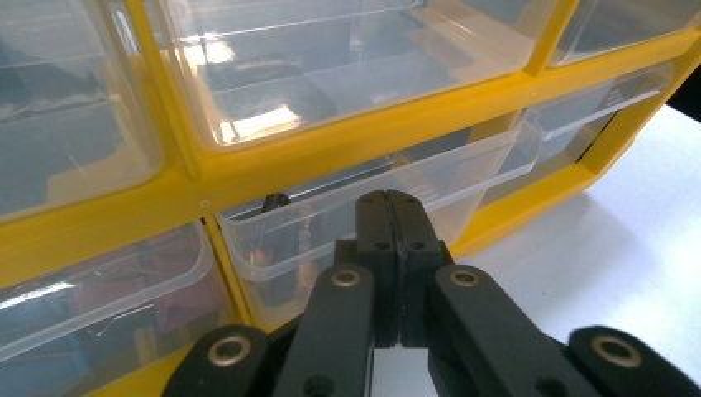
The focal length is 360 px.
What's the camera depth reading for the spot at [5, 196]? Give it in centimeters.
7.3
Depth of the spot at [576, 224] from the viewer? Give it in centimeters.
24.5
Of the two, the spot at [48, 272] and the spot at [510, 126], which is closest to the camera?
spot at [48, 272]
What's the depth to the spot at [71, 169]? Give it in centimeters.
7.9
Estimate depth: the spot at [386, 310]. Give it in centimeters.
8.0
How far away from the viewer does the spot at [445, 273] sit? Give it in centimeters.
7.4
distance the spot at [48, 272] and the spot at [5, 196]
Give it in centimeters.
1.8
